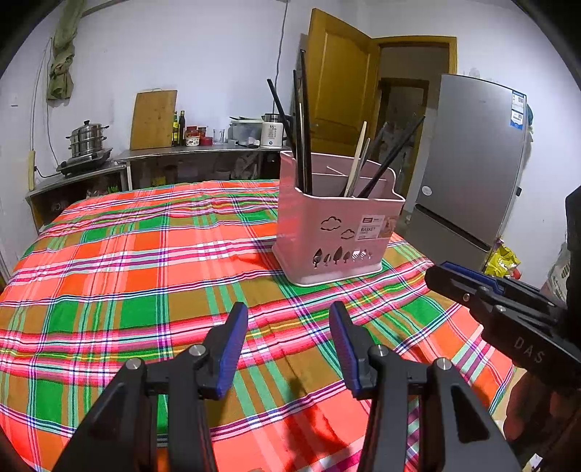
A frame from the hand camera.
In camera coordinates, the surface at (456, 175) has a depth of 79 cm.
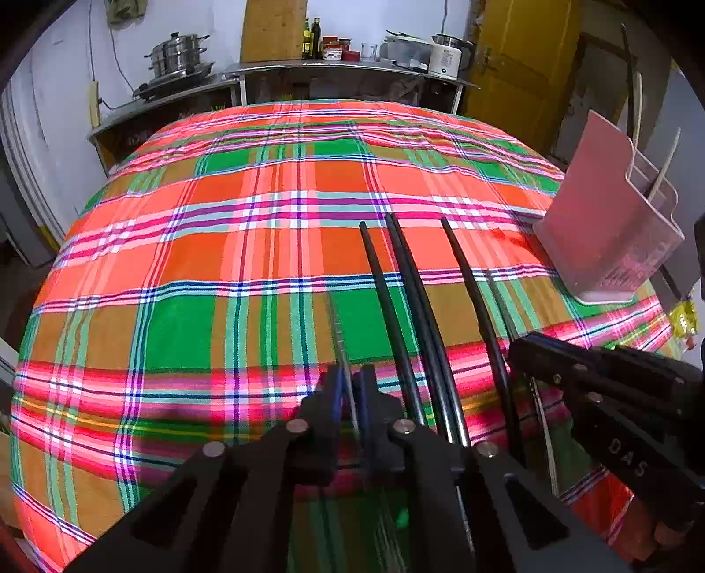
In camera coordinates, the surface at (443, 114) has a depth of 44 cm.
